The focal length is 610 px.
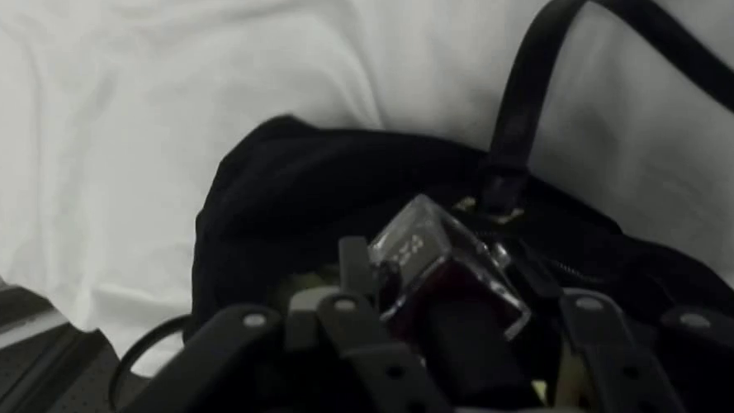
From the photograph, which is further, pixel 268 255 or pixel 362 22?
pixel 362 22

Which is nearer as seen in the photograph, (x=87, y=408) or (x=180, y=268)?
(x=180, y=268)

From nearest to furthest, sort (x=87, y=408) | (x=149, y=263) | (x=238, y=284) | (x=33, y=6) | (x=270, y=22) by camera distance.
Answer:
(x=238, y=284)
(x=270, y=22)
(x=33, y=6)
(x=149, y=263)
(x=87, y=408)

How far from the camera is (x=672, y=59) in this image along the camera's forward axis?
1.020 feet

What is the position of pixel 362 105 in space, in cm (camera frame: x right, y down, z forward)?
(-0.3, -6.1, 36.5)

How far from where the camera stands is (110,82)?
16.21 inches

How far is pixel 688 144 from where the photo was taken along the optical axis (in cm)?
32.8

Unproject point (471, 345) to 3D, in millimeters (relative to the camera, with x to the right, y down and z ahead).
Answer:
(20, 27, 122)

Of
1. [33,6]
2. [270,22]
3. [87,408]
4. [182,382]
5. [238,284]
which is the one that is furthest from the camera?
[87,408]

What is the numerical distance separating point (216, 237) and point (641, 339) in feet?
0.65

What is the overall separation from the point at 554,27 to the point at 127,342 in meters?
0.40

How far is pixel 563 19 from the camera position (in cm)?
24.0

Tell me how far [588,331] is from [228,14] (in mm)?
313

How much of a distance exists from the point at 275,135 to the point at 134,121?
113 millimetres

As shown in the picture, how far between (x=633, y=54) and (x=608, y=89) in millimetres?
20

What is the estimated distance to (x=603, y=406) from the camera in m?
0.10

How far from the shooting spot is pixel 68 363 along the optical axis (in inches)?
40.18

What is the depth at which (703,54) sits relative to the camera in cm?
30.7

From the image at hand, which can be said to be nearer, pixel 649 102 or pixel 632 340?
pixel 632 340

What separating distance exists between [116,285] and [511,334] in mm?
410

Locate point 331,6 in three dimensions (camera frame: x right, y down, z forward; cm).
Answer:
(-2.1, -11.6, 34.8)

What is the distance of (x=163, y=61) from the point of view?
394 millimetres

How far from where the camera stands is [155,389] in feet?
0.32
